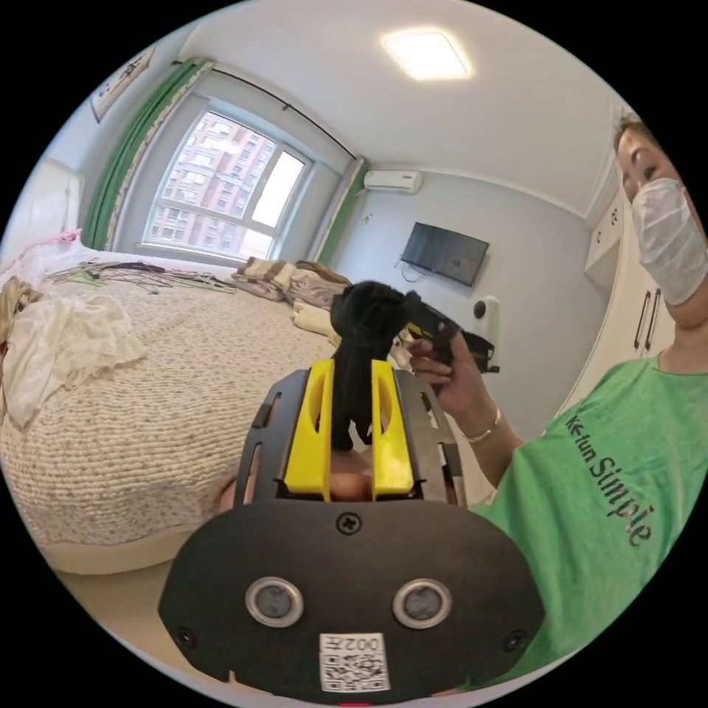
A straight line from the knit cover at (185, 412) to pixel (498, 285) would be 8.9 ft long.
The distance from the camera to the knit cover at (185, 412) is 1.0 ft.
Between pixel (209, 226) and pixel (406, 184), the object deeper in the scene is pixel (406, 184).
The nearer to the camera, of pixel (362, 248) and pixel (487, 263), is pixel (487, 263).
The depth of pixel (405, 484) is 0.2 ft.
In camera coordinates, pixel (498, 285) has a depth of 6.5 ft.
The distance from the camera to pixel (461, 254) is 6.9 ft.
